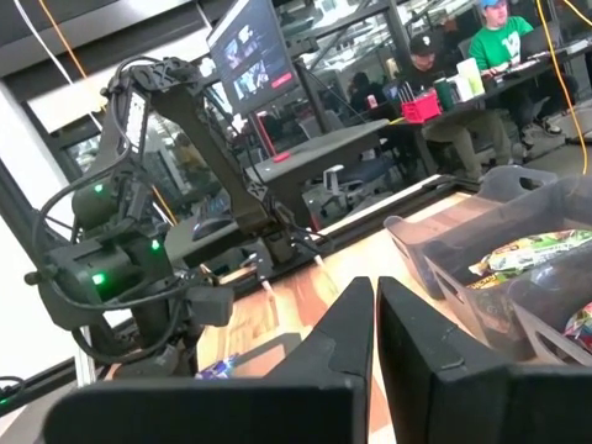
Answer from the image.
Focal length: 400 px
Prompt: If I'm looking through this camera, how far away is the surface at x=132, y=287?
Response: 43 centimetres

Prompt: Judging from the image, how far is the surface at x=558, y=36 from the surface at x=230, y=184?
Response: 302 centimetres

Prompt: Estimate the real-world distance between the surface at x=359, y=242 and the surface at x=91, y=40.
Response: 351 centimetres

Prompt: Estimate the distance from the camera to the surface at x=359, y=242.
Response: 78 centimetres

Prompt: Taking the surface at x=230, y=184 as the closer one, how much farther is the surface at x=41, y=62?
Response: 273 centimetres

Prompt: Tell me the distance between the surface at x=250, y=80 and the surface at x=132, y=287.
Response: 113 centimetres

